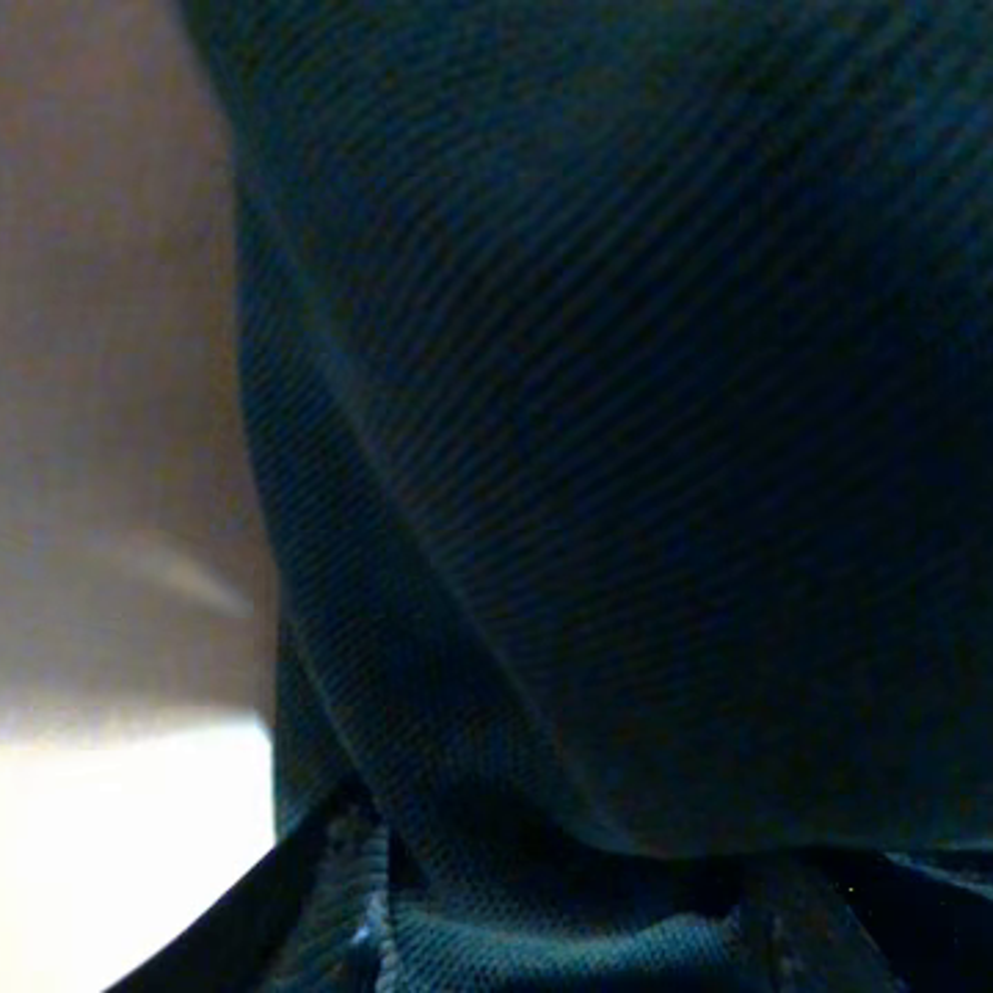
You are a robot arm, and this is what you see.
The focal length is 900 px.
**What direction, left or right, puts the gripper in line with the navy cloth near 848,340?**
right

